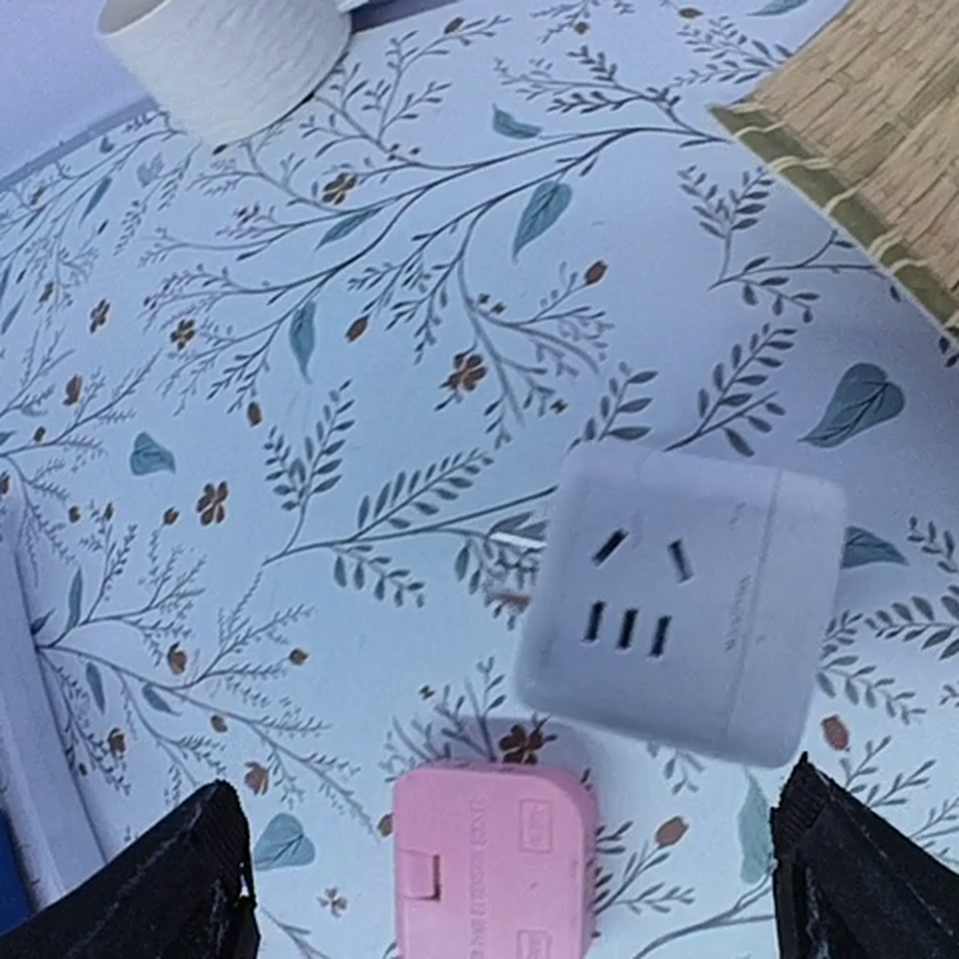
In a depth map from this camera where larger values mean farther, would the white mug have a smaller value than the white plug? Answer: no
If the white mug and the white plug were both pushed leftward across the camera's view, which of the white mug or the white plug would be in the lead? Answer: the white mug
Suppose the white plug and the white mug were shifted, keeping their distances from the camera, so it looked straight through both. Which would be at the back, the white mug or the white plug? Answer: the white mug
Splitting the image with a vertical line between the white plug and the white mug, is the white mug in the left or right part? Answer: left
